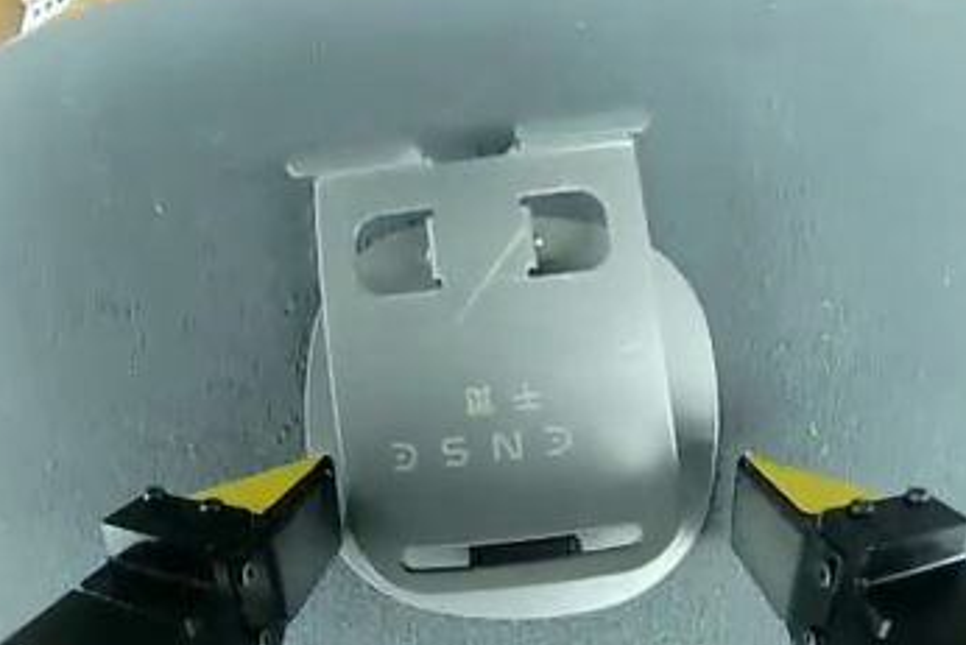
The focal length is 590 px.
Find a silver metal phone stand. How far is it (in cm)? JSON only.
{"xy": [503, 383], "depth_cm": 10.0}
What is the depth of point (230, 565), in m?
0.064
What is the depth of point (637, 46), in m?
0.130
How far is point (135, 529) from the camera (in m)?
0.064
